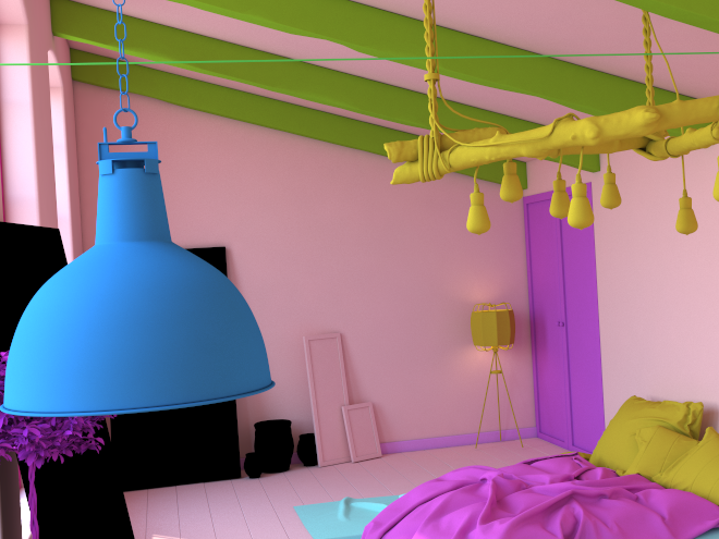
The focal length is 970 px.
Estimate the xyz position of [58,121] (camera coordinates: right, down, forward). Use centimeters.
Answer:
(-253, -125, 830)

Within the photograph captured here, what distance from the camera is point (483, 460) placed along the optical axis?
9.27 m

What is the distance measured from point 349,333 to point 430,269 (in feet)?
3.56

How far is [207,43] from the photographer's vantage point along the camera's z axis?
774cm

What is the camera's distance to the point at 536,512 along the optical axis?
5.60 meters

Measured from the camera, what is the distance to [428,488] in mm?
6616

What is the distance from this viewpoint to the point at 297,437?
9.73 m

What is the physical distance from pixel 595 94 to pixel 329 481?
4.32 metres

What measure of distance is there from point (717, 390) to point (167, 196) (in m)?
5.42

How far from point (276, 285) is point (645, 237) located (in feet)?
12.3

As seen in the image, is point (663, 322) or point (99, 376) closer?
point (99, 376)

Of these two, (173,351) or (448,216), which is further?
(448,216)

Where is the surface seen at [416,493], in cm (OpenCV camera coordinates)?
(39, 154, 662)

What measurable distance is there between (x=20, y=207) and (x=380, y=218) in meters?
4.52

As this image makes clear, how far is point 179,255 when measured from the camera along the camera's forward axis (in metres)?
1.91

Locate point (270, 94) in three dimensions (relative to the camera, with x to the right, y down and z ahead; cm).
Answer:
(-85, -169, 939)

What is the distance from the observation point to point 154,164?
1.94 meters

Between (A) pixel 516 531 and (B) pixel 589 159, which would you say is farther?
(B) pixel 589 159

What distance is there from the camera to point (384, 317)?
9.92 metres

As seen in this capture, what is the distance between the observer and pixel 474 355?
33.2 feet

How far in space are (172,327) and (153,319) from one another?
0.12 ft

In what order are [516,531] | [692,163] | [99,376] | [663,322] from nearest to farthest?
[99,376], [516,531], [692,163], [663,322]

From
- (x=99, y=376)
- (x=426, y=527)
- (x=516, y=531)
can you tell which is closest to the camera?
(x=99, y=376)
